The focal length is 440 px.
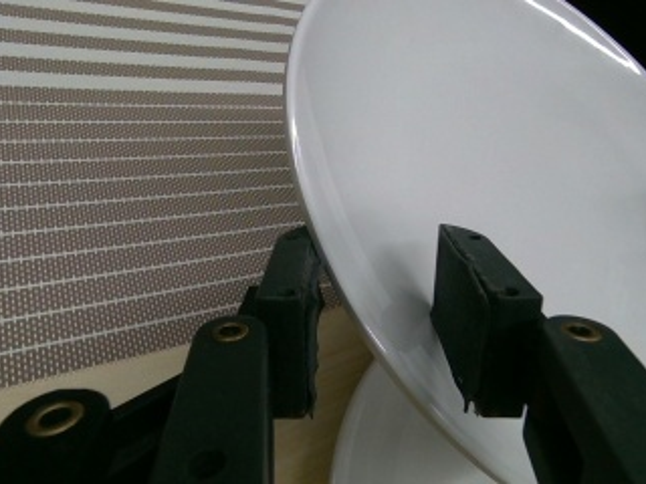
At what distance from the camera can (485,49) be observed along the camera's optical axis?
0.164m

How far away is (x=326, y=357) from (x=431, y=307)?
11.1 centimetres

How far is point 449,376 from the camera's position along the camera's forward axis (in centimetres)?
9.0

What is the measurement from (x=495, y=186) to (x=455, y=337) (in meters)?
0.080

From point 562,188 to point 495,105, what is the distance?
0.040 metres

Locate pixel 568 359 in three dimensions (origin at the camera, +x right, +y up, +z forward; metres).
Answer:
(0.035, -0.017, 0.061)

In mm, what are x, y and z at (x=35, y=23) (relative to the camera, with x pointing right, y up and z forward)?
(-161, 123, 250)

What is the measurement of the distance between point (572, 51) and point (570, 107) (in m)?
0.027

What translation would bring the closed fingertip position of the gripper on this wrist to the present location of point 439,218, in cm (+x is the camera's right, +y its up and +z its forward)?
(1.7, 1.3, 1.0)

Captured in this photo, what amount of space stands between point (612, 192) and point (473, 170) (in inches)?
2.85

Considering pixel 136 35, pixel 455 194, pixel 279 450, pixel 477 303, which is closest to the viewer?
pixel 477 303

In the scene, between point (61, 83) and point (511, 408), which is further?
point (61, 83)

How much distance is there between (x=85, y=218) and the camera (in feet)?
0.648

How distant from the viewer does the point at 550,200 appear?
15.8 cm

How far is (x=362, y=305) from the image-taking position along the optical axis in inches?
3.52

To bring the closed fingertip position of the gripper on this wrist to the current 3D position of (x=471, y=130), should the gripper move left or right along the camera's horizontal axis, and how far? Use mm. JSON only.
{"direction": "right", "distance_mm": 36}

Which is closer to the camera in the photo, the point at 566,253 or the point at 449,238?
the point at 449,238

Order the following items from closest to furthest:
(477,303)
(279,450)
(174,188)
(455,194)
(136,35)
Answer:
(477,303), (455,194), (279,450), (174,188), (136,35)

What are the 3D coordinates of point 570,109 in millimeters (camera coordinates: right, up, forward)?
(103, 55, 176)

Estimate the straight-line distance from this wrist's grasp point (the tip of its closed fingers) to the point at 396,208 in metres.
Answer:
0.015

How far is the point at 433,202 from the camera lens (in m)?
0.123

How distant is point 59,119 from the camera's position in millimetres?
221

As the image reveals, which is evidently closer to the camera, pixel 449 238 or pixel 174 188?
pixel 449 238

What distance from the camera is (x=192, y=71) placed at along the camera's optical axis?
0.274 meters

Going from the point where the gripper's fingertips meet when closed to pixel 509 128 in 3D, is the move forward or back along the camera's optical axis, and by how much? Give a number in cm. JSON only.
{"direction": "forward", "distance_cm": 4.9}

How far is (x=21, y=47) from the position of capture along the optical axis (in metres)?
0.238

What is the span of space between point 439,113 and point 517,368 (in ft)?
0.303
